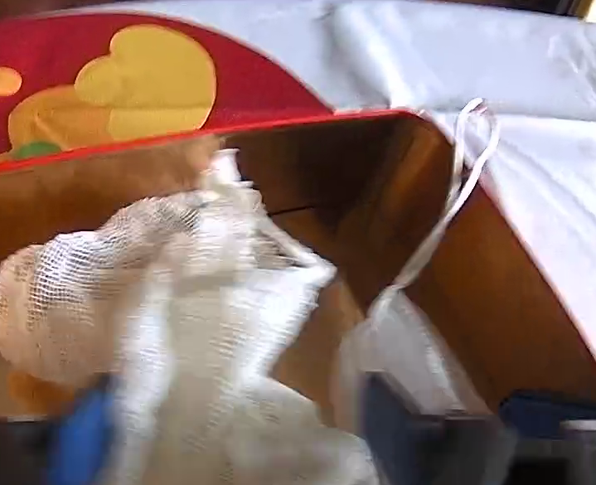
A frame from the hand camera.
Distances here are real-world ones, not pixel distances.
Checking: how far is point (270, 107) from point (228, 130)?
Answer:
10.6 cm
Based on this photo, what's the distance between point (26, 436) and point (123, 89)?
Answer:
21.8 cm
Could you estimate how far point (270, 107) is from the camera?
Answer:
29.3 cm
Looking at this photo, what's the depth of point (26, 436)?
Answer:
8.7 cm
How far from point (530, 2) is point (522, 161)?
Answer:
149.4 cm
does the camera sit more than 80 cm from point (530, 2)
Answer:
Yes
